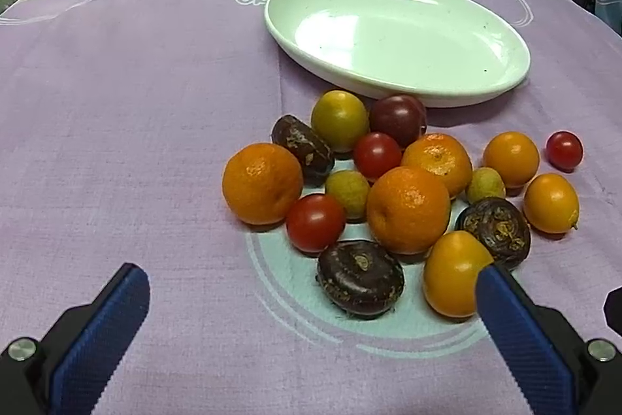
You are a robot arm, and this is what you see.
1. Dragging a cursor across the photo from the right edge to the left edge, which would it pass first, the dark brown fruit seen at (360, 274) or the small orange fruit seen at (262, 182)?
the dark brown fruit
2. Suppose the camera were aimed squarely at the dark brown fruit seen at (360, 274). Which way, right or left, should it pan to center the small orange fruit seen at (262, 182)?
left
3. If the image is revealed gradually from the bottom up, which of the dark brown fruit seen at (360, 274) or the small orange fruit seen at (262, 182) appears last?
the small orange fruit
